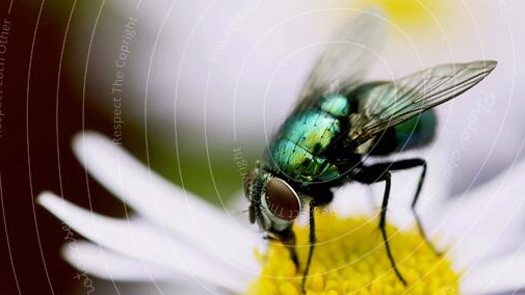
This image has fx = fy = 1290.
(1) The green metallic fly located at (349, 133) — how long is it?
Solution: It comes to about 0.010m.
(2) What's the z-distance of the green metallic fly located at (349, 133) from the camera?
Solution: About 0.049m from the camera.
